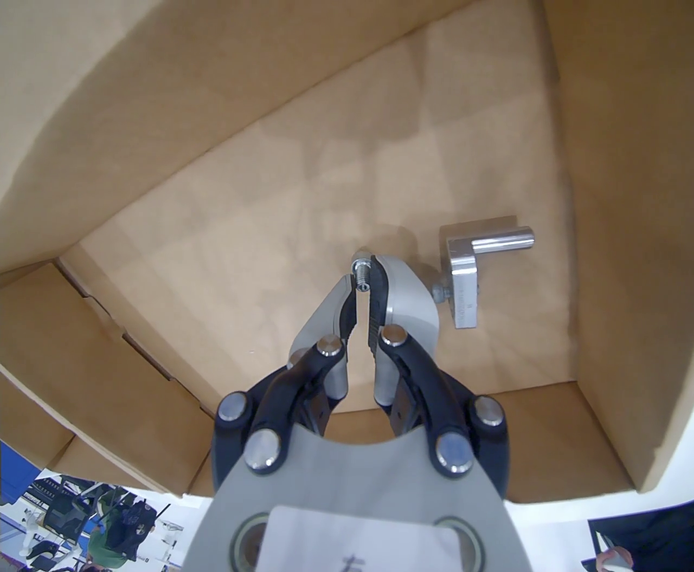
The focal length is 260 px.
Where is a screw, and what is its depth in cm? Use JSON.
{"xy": [362, 257], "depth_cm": 13.1}
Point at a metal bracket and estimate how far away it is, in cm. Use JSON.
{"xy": [458, 288], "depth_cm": 11.1}
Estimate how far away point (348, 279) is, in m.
0.120
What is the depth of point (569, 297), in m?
0.131
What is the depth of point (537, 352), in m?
0.151
